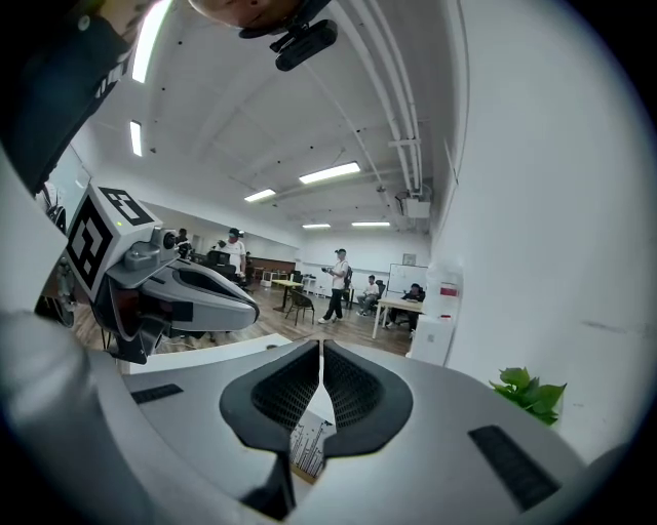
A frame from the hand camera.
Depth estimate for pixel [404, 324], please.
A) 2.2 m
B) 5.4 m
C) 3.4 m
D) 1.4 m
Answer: C
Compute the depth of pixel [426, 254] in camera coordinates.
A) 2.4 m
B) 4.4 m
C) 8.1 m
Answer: B
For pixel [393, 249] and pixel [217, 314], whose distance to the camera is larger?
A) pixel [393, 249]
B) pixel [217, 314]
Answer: A
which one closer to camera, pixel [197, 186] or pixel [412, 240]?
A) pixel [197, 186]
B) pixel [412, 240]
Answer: A
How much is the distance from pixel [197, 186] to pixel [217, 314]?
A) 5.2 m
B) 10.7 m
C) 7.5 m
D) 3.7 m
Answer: A
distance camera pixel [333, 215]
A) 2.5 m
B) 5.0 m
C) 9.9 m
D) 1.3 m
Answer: B
